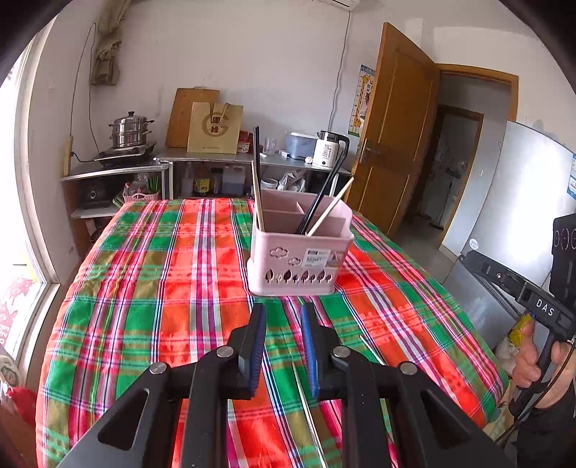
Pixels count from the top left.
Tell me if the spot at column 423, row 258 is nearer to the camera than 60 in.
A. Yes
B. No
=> B
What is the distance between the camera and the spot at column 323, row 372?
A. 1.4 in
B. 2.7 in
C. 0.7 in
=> B
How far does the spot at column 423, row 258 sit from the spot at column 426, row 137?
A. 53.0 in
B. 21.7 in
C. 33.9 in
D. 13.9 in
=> A
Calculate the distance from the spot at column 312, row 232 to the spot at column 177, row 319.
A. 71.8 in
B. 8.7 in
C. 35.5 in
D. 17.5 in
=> B
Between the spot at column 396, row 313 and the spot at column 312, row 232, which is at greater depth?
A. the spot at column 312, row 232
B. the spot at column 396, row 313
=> B
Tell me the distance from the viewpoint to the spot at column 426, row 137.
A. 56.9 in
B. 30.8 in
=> A
